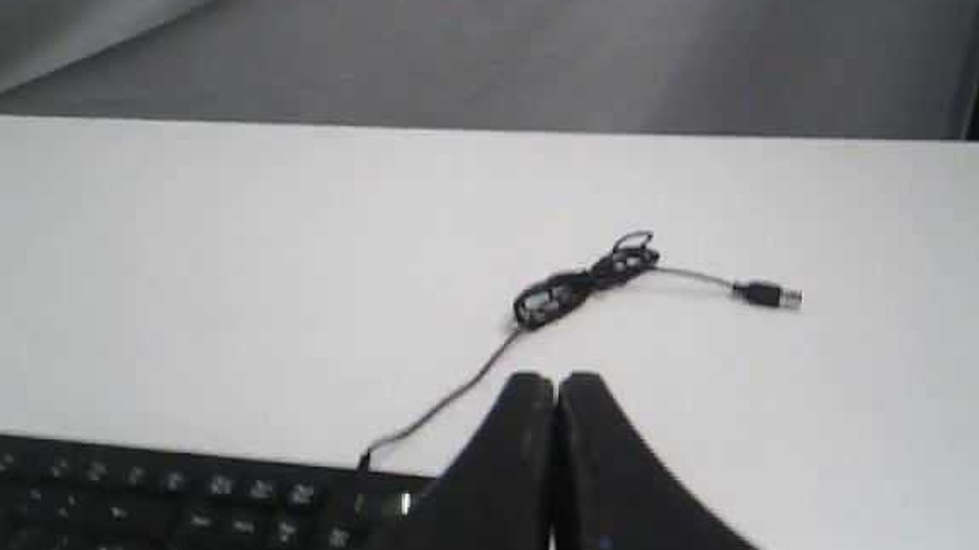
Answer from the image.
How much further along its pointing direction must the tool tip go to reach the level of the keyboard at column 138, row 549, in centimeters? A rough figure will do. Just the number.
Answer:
19
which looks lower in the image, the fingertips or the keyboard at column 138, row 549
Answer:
The keyboard at column 138, row 549
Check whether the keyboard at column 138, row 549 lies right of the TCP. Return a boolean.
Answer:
False
